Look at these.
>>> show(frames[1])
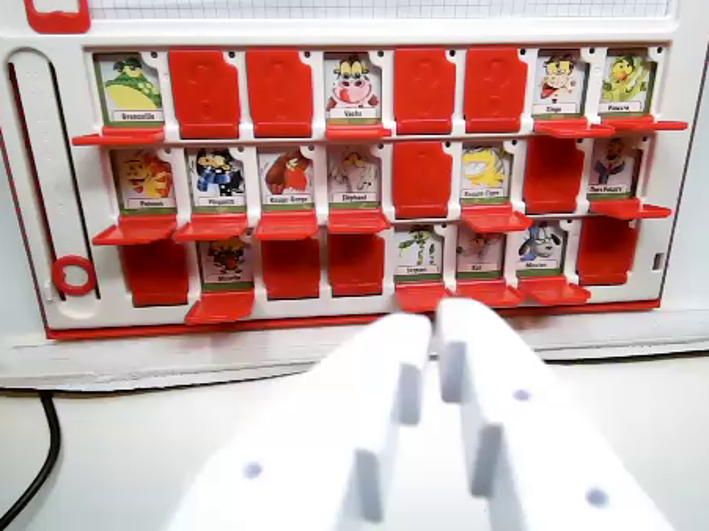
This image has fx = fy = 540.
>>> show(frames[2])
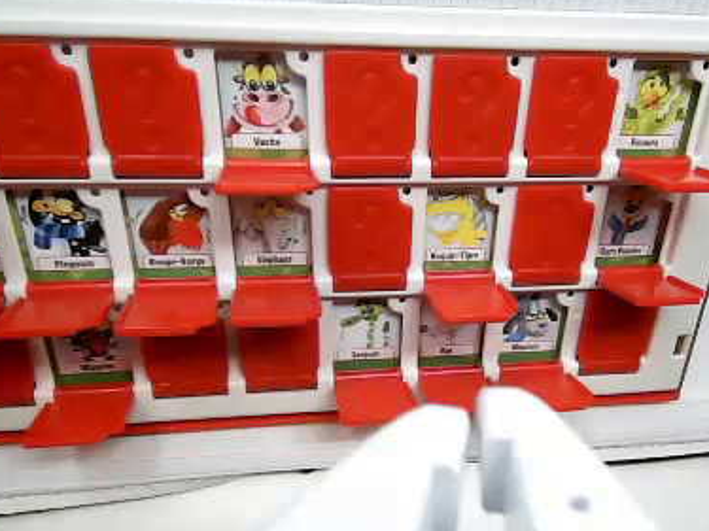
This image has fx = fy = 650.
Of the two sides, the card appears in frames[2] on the right.
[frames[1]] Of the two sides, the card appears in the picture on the left.
